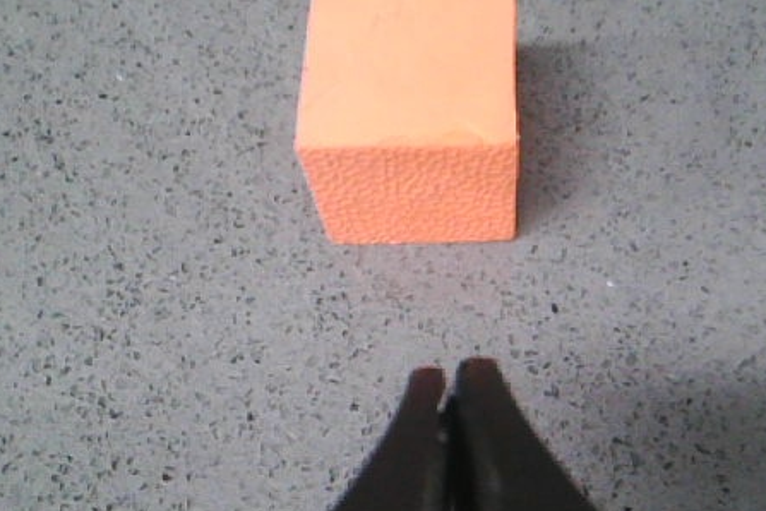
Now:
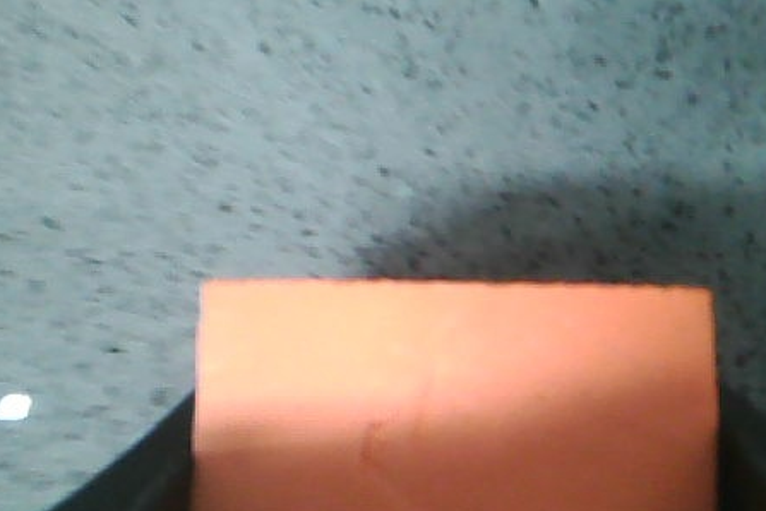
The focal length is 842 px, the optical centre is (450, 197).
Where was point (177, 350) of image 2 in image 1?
[258, 91]
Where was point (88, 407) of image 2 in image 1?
[204, 117]
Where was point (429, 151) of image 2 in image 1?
hidden
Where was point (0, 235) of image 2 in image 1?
[161, 37]
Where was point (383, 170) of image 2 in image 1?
hidden
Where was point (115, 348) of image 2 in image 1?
[222, 90]
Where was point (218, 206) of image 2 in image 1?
[288, 25]
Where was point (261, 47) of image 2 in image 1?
out of view
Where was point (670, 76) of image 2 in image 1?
out of view
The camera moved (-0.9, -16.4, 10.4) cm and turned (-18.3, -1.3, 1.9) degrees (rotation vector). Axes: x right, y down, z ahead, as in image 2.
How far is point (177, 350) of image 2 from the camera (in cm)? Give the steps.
In image 1: (258, 91)
Lens distortion: small
With the camera's turn undone = (258, 91) rotated by (18.3, 1.3, -1.9) degrees = (252, -196)
Parallax in y = -196 - 350 = -546 px
Pixels from centre = -196 - 197 = -393 px
Depth = (focal length × move down - pixels from centre × move ahead) / parallax = (842 × (-16.4) - (-393) × 10.4) / (-546) = (-13808.8 - (-4087.2)) / (-546) = -9721.6 / (-546) = 17.8 cm
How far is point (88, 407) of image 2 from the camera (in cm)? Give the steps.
In image 1: (204, 117)
Lens distortion: small
With the camera's turn undone = (204, 117) rotated by (18.3, 1.3, -1.9) degrees = (197, -162)
Parallax in y = -162 - 407 = -569 px
Pixels from centre = -162 - 197 = -359 px
Depth = (focal length × move down - pixels from centre × move ahead) / parallax = (842 × (-16.4) - (-359) × 10.4) / (-569) = (-13808.8 - (-3733.6)) / (-569) = -10075.2 / (-569) = 17.7 cm
